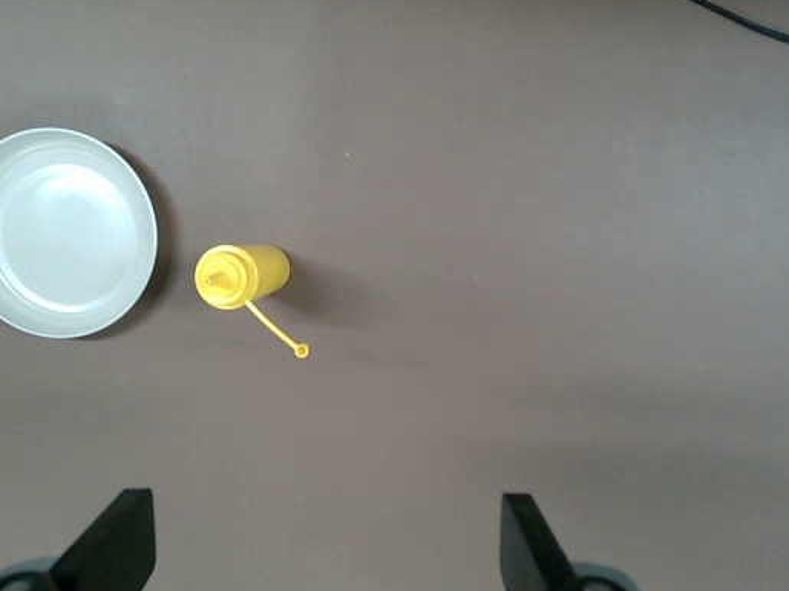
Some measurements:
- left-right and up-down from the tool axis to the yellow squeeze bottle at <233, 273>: left: 3.3 inches / up: 1.6 inches
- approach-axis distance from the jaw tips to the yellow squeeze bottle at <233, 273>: 10.3 inches
